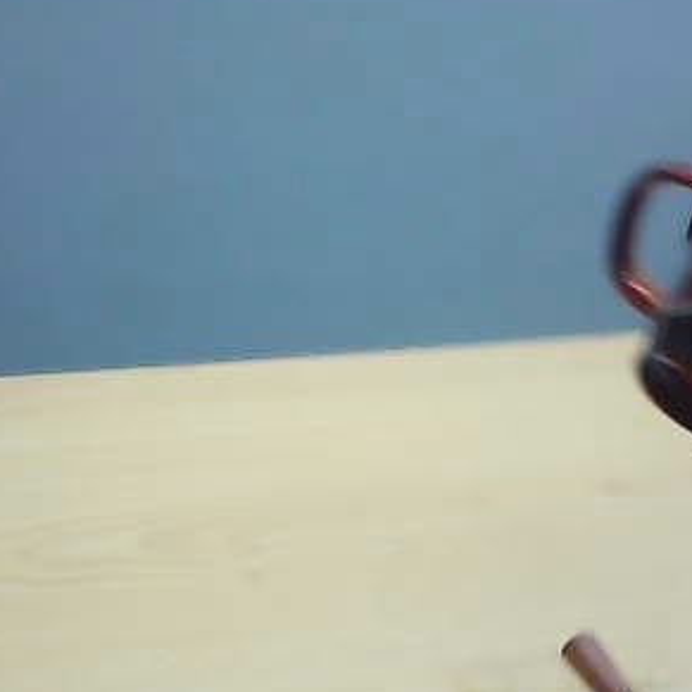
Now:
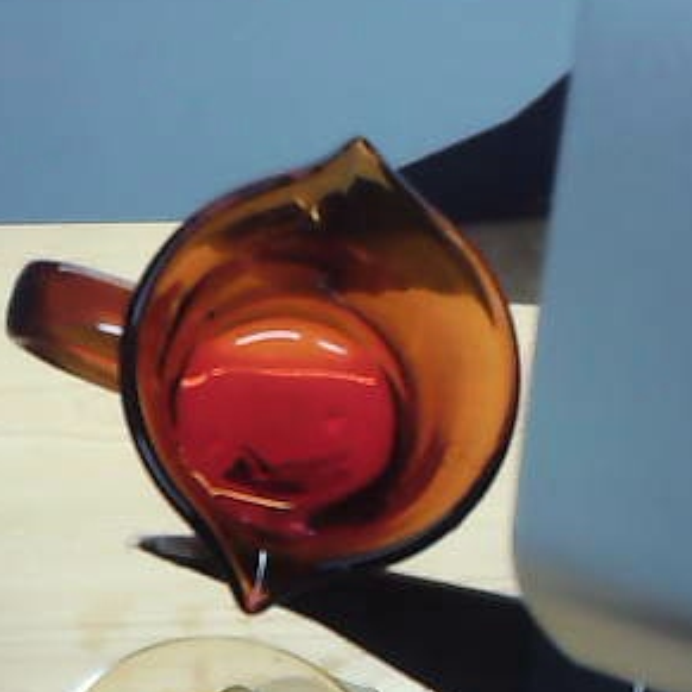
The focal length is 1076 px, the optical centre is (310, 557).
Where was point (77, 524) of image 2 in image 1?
[26, 669]
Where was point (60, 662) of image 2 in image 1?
out of view
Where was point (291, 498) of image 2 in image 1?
moved
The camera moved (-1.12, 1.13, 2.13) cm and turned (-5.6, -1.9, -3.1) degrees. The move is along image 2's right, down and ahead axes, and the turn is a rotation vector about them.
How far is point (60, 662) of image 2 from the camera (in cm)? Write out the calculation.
Match in image 1: out of view, so can't triangulate
Depth by eye ≈ 45.9 cm
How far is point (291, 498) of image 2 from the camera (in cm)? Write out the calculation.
Match in image 1: it moved, so can't triangulate
Depth by eye ≈ 16.4 cm
